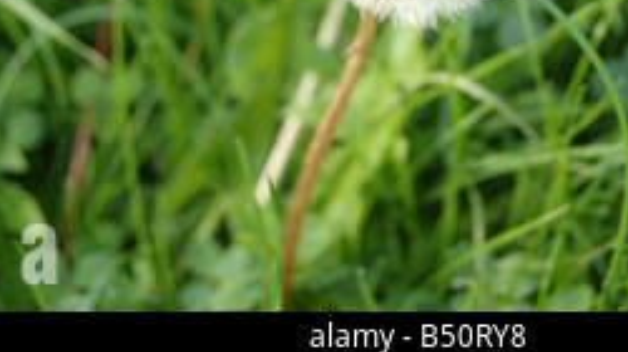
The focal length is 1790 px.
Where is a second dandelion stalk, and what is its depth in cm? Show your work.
Pixel: (322, 147)
Edges: (282, 308), (368, 16)
Span in the image = √((368 - 282)² + (308 - 16)²) = 304 px
Real span ≈ 5.4 cm
Distance from the camera = focal length · real span / span in the image = 1790 · 5.4 / 304 = 31.8 cm
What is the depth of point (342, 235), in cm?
38.0
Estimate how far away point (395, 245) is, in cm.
39.0
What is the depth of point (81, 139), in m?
0.408
